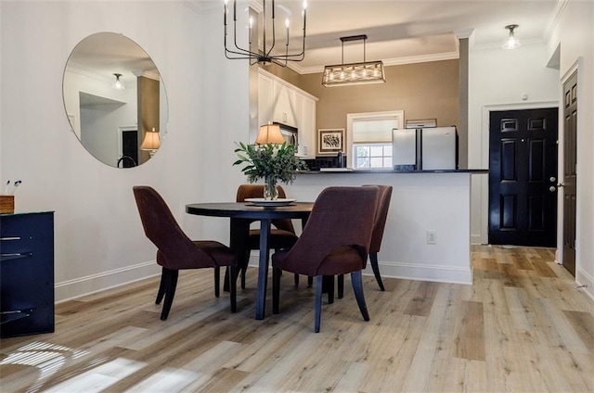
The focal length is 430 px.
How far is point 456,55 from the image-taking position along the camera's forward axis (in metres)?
6.30

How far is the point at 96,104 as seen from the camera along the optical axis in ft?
10.7

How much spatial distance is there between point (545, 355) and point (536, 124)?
179 inches

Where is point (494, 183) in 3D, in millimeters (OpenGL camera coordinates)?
(2741, 187, -5973)

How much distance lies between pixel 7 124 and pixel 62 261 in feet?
3.26

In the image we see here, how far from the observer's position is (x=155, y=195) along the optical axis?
2.50 m

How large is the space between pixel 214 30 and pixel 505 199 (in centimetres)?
441

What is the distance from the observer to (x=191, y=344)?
2236mm

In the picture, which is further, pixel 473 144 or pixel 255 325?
pixel 473 144

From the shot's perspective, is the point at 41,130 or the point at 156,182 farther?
the point at 156,182

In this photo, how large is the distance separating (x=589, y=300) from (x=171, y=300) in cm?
292

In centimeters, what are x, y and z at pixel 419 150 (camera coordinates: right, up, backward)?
(159, 60, -559)

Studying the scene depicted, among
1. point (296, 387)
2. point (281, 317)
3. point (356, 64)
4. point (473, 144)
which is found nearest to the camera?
point (296, 387)

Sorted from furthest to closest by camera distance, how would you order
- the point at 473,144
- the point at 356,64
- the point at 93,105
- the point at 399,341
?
the point at 473,144 → the point at 356,64 → the point at 93,105 → the point at 399,341

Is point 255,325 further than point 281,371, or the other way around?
point 255,325

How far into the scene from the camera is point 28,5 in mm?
2729

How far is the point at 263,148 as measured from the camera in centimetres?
295

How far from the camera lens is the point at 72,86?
305cm

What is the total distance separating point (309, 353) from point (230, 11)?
3.47 m

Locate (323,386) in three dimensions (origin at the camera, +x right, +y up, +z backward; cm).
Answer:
(11, -79, -177)

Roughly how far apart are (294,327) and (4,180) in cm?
197

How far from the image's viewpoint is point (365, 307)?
262 centimetres

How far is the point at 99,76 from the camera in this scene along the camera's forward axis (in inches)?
130
